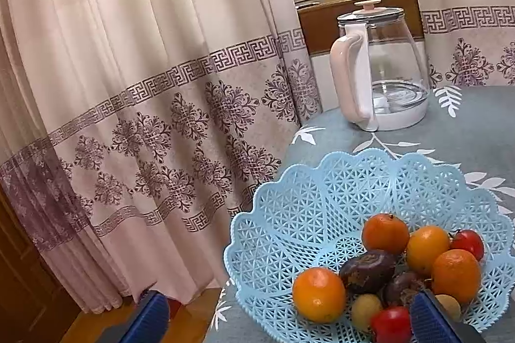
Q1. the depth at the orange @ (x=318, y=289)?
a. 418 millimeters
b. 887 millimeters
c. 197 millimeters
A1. c

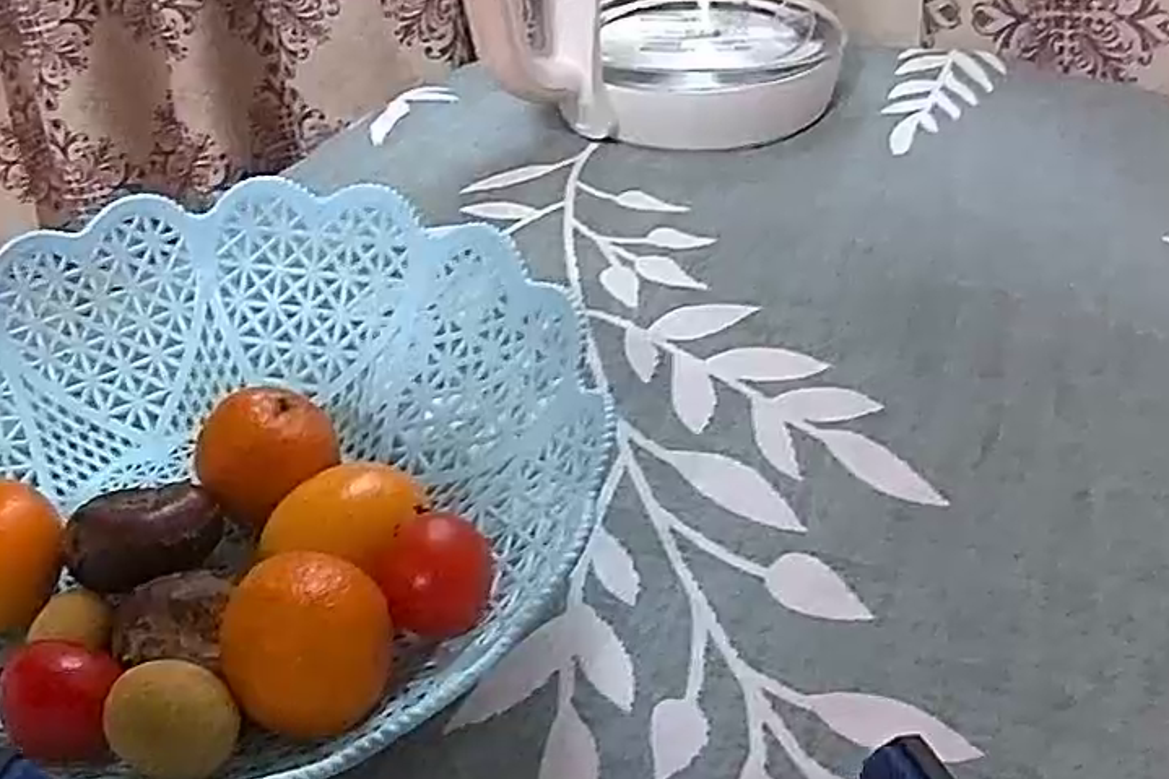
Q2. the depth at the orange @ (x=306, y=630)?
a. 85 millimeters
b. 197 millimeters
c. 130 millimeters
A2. b

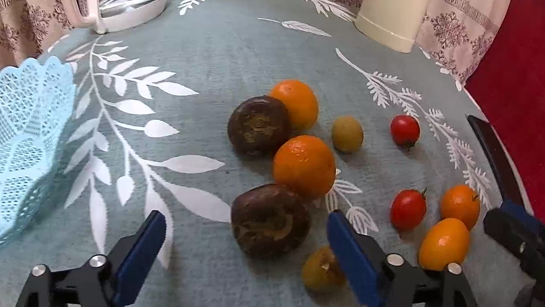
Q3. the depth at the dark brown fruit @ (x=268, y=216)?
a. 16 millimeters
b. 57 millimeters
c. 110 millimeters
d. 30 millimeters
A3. c

